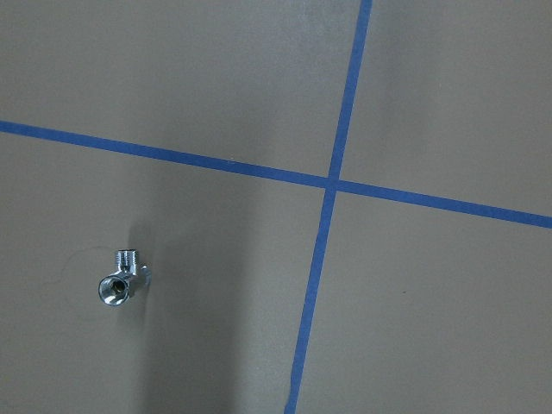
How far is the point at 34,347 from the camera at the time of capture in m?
0.370

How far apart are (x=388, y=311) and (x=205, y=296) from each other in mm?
167

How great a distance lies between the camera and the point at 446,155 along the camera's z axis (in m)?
0.354

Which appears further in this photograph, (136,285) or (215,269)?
(215,269)

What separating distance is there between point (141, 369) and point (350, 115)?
301mm

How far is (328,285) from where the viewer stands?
0.360 m

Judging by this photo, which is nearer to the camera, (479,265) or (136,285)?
(136,285)

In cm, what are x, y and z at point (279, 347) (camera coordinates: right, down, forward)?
(0.3, 12.9, 36.3)

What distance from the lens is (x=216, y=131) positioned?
360 millimetres

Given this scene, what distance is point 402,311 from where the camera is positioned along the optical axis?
1.178 ft

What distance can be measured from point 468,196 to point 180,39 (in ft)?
0.966

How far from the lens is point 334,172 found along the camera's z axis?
0.358 m

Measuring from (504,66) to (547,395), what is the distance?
29.8 cm

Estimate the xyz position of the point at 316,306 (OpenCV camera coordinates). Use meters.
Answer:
(0.037, 0.092, 0.361)

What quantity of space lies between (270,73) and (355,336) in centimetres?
25.0

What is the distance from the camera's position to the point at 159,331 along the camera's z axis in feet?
1.201

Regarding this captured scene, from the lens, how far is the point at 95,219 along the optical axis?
365 millimetres

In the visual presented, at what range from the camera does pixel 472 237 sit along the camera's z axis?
14.00 inches

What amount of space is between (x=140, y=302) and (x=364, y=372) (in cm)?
21.5

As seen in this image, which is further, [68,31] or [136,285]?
[68,31]

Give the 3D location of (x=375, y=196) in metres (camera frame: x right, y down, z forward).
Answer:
(0.089, -0.008, 0.357)
